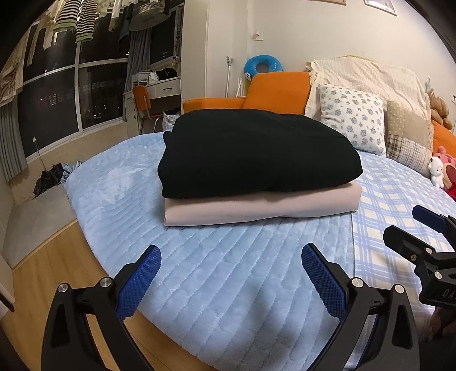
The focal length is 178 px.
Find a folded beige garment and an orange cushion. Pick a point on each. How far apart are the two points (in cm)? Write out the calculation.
Folded beige garment: pixel (262, 207), depth ≈ 21.8 cm
Orange cushion: pixel (279, 88), depth ≈ 99.1 cm
Offset in the image plane ≈ 79.1 cm
Depth offset = 99.1 − 21.8 = 77.3 cm
Straight-line distance = √(offset in the image plane² + depth offset²) = √(79.1² + 77.3²) = 110.6 cm
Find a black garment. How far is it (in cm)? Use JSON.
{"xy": [256, 154], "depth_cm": 19.1}
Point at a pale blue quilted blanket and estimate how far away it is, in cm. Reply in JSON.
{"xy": [228, 280], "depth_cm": 16.0}
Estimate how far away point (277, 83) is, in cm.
100.5
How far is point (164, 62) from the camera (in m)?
1.763
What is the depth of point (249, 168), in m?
0.191
